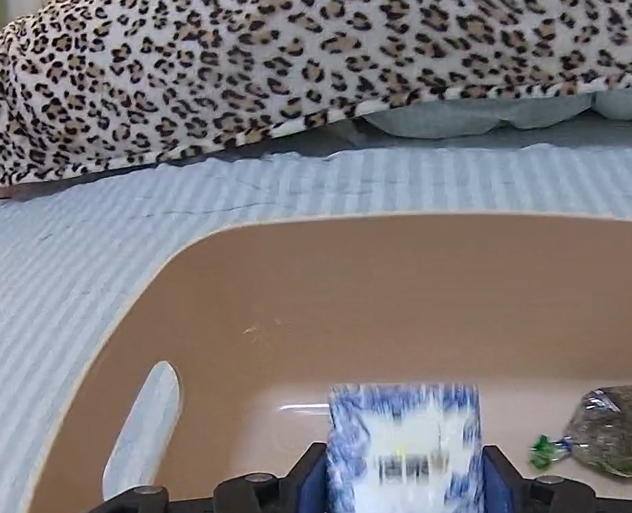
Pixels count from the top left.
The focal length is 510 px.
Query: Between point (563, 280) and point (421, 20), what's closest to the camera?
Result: point (563, 280)
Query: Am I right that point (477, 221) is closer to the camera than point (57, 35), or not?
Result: yep
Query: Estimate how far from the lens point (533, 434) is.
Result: about 9.7 inches
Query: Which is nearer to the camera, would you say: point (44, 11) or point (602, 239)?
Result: point (602, 239)
